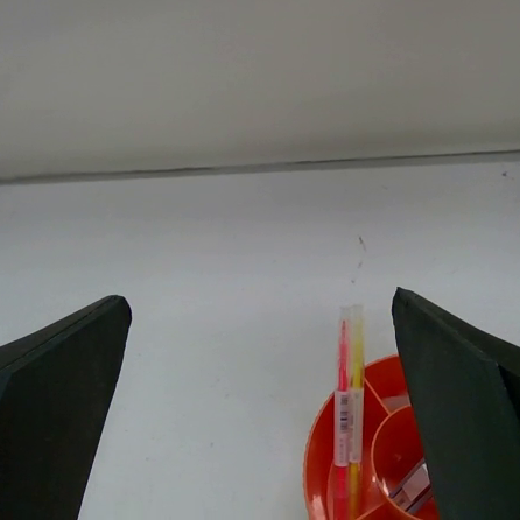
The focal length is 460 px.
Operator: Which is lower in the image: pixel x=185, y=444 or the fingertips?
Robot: pixel x=185, y=444
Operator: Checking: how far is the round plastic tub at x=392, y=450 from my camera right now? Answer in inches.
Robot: 10.5
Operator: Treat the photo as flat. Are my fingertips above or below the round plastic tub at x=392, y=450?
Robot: above
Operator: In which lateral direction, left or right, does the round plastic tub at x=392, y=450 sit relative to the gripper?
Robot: right
